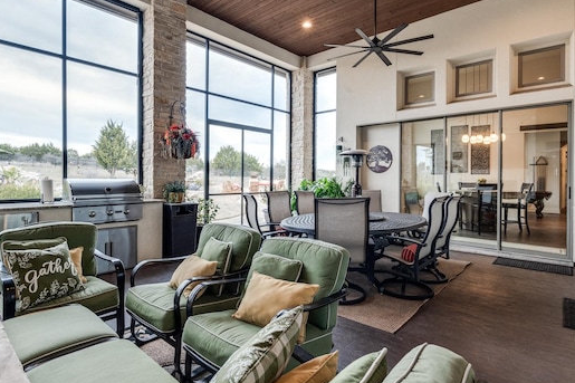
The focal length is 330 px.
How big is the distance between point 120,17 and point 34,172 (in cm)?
265

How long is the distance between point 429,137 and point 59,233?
19.6 feet

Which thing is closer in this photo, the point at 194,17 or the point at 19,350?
the point at 19,350

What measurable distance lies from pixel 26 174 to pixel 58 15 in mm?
2202

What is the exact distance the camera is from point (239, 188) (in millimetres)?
6660

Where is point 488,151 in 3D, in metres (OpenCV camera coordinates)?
(3.44, -0.70, 5.62)

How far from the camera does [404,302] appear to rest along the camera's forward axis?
11.2 ft

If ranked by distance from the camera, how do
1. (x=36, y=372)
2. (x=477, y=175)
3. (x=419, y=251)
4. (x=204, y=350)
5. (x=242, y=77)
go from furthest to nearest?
(x=242, y=77), (x=477, y=175), (x=419, y=251), (x=204, y=350), (x=36, y=372)

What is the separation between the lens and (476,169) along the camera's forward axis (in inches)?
227

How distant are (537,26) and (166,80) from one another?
5790 mm

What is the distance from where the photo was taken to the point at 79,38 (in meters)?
4.47

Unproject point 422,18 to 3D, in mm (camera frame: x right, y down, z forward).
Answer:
(2526, -3246, 6005)

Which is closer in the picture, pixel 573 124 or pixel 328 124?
pixel 573 124

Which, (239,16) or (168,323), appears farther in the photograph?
(239,16)

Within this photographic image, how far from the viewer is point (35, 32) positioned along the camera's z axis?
409 centimetres

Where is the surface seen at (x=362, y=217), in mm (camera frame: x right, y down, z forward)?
(738, 248, 3248)

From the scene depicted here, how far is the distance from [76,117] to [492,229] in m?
6.79

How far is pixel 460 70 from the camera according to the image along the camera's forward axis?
5977mm

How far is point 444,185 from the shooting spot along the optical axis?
6079mm

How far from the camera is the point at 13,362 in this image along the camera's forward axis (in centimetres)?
116

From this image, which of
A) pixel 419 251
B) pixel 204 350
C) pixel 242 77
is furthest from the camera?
pixel 242 77

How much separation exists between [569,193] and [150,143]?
6309 mm

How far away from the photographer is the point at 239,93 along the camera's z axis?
667 centimetres
